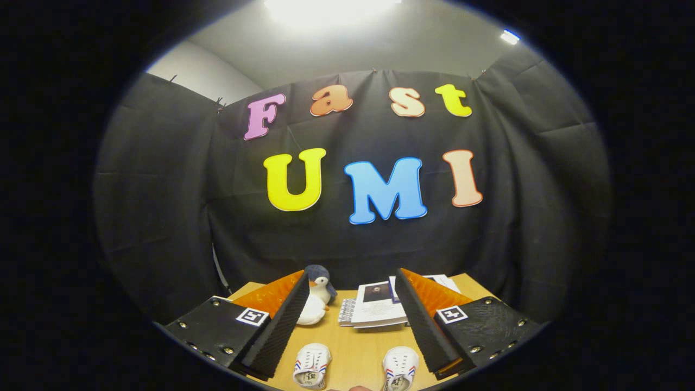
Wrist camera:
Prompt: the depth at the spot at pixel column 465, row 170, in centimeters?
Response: Somewhere near 71.9 centimeters.

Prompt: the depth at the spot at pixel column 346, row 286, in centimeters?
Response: Somewhere near 79.7 centimeters.

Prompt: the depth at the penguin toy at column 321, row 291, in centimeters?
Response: Somewhere near 59.2 centimeters.

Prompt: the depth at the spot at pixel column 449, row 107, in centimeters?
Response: Somewhere near 73.1 centimeters.

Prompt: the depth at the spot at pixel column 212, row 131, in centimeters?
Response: Somewhere near 99.2 centimeters.

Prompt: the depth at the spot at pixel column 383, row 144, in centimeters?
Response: Somewhere near 78.9 centimeters.

